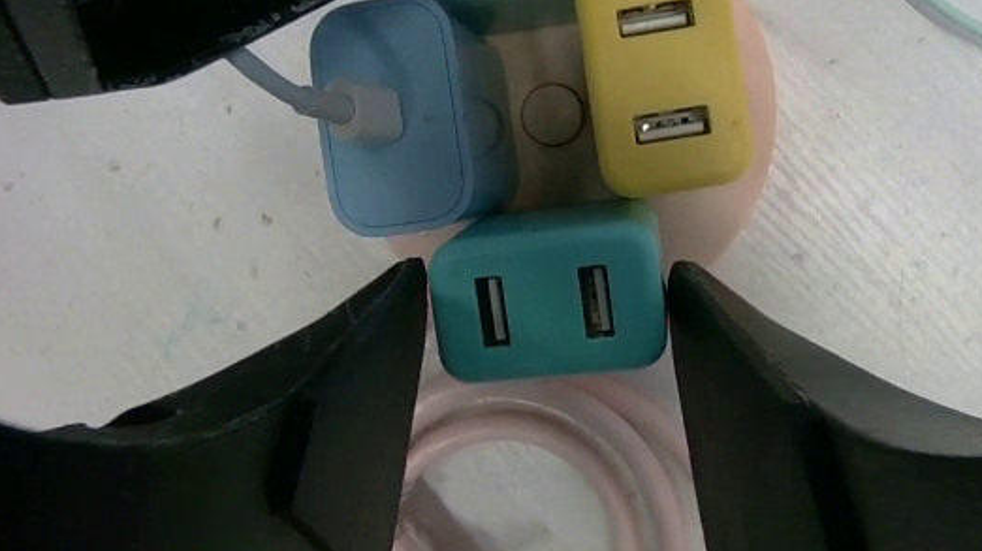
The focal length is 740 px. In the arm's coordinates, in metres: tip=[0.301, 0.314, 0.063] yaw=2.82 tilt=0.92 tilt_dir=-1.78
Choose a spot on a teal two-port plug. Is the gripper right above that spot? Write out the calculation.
Teal two-port plug: pixel (548, 294)
Going straight down, the gripper lands at: (546, 279)
Gap right in the image ≈ 0.003 m
Gap up in the image ≈ -0.001 m
Image right, in the arm's axes = (cos(yaw), sin(yaw)) = (cos(2.82), sin(2.82)) = (-0.949, 0.316)
Image up, in the arm's axes = (-sin(yaw), cos(yaw)) = (-0.316, -0.949)
Move = gap right × image right + gap up × image up = 0.003 × (-0.949, 0.316) + (-0.001) × (-0.316, -0.949) = (-0.003, 0.002) m
Goal = tip + move = (0.301, 0.314) + (-0.003, 0.002) = (0.298, 0.316) m
Distance to move = √((-0.003)² + 0.002²) = 0.004 m
Lined up (within 0.02 m)? 0.004 < 0.02, so yes
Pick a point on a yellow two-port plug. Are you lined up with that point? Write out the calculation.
Yellow two-port plug: pixel (665, 78)
Going straight down, the gripper lands at: (546, 279)
Gap right in the image ≈ 0.023 m
Gap up in the image ≈ 0.035 m
Image right, in the arm's axes = (cos(yaw), sin(yaw)) = (cos(2.82), sin(2.82)) = (-0.949, 0.316)
Image up, in the arm's axes = (-sin(yaw), cos(yaw)) = (-0.316, -0.949)
Move = gap right × image right + gap up × image up = 0.023 × (-0.949, 0.316) + 0.035 × (-0.316, -0.949) = (-0.033, -0.026) m
Goal = tip + move = (0.301, 0.314) + (-0.033, -0.026) = (0.268, 0.288) m
Distance to move = √((-0.033)² + (-0.026)²) = 0.042 m
Lined up (within 0.02 m)? 0.042 ≥ 0.02, so no
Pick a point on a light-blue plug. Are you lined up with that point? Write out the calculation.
Light-blue plug: pixel (409, 113)
Going straight down, the gripper lands at: (546, 279)
Gap right in the image ≈ -0.022 m
Gap up in the image ≈ 0.031 m
Image right, in the arm's axes = (cos(yaw), sin(yaw)) = (cos(2.82), sin(2.82)) = (-0.949, 0.316)
Image up, in the arm's axes = (-sin(yaw), cos(yaw)) = (-0.316, -0.949)
Move = gap right × image right + gap up × image up = -0.022 × (-0.949, 0.316) + 0.031 × (-0.316, -0.949) = (0.011, -0.036) m
Goal = tip + move = (0.301, 0.314) + (0.011, -0.036) = (0.312, 0.278) m
Distance to move = √(0.011² + (-0.036)²) = 0.038 m
Lined up (within 0.02 m)? 0.038 ≥ 0.02, so no
